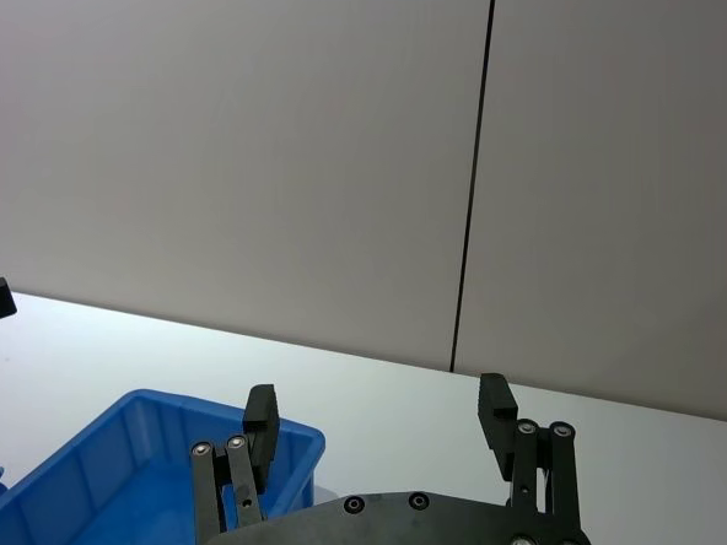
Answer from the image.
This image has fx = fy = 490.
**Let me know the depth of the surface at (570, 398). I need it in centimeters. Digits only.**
52.3

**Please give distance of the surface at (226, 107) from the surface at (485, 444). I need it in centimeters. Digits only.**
44.4

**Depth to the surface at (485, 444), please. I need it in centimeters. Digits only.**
46.2

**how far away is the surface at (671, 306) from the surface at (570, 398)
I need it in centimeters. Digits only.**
14.0

